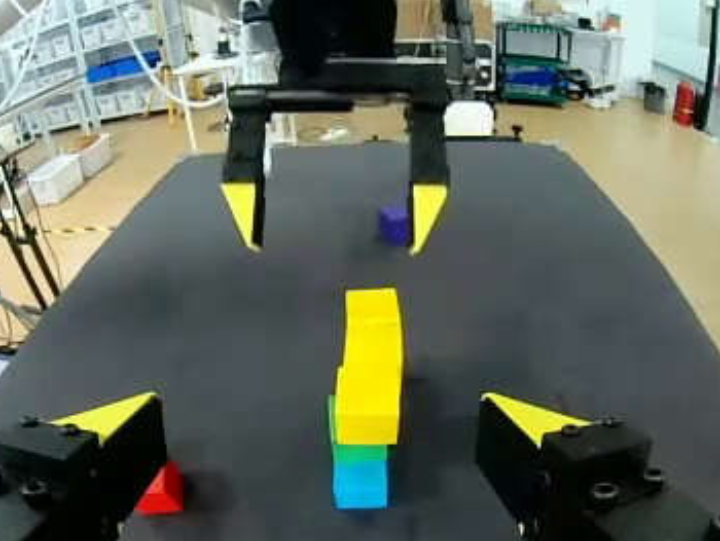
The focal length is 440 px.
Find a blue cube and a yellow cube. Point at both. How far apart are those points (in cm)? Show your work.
Blue cube: at (356, 480), depth ≈ 22.0 cm
Yellow cube: at (367, 387), depth ≈ 20.1 cm
Gap across the image ≈ 6.3 cm
Depth gap = 22.0 - 20.1 = 1.9 cm
Straight-line distance = √(gap across the image² + depth gap²) = √(6.3² + 1.9²) = 6.6 cm
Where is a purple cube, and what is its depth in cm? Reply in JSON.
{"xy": [393, 221], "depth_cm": 45.2}
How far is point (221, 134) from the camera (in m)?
3.326
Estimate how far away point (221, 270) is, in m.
0.449
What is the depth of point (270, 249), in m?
0.474
